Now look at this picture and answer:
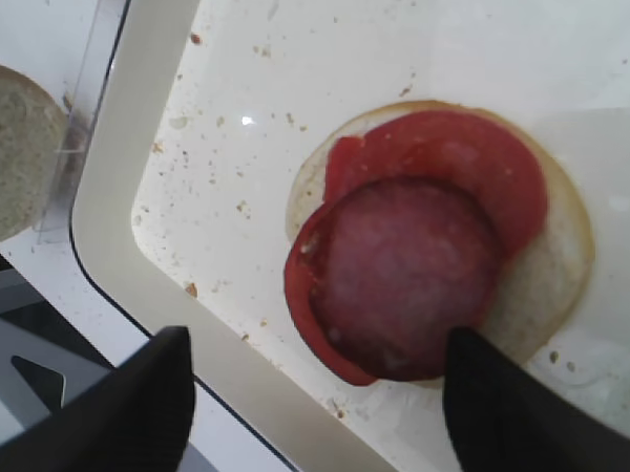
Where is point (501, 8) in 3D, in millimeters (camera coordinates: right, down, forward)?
(53, -65, 145)

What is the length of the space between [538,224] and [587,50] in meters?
0.049

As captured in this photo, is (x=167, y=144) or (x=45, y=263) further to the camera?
(x=45, y=263)

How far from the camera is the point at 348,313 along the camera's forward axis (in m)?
0.148

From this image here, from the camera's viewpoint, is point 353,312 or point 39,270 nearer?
point 353,312

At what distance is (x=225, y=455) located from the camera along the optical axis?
0.770 ft

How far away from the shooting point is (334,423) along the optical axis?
0.197m

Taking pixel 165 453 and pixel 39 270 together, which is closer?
pixel 165 453

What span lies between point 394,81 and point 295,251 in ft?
0.207

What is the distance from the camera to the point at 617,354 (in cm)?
14.6

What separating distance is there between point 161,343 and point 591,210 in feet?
0.388

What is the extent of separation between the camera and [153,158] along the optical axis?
0.723 feet

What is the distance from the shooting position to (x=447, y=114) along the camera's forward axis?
5.45 inches

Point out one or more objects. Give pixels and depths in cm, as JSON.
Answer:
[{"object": "pinkish-brown meat patty", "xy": [406, 273], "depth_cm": 13.7}, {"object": "red tomato slice", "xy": [475, 156], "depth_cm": 13.4}]

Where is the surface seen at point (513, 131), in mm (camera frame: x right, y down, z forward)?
(54, -28, 138)

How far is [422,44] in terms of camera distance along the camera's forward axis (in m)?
0.157

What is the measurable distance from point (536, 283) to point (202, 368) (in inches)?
4.93

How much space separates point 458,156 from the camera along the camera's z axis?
0.136m
